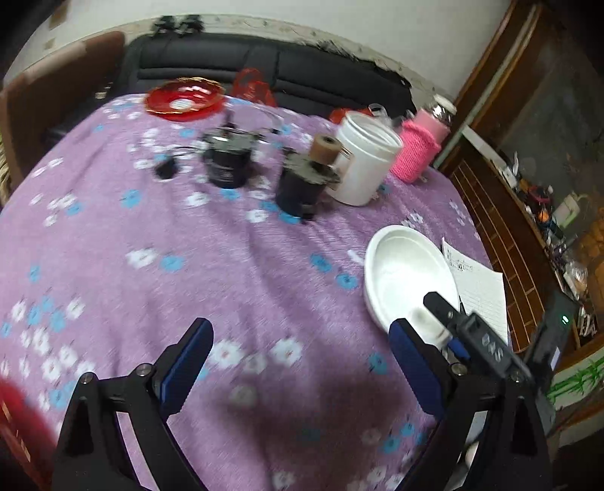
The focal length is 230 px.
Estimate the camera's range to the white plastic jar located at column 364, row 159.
24.9 cm
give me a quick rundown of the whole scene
A table with a purple floral cloth holds a white bowl, a white lidded tub, a pink bottle, a red dish and a couple of dark cylindrical mechanical-looking parts. A black sofa sits behind it, and there's a cluttered shelf off to the right. Black gripper fingers with blue pads reach in from the bottom of the frame.
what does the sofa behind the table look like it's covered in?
It looks like black leather or faux leather.
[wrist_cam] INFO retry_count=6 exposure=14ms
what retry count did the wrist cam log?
6 retries
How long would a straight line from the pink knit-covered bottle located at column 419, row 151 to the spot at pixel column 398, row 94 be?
108.0 cm
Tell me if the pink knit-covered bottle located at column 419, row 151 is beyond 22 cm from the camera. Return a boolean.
True
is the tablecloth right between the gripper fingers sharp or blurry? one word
Blurry
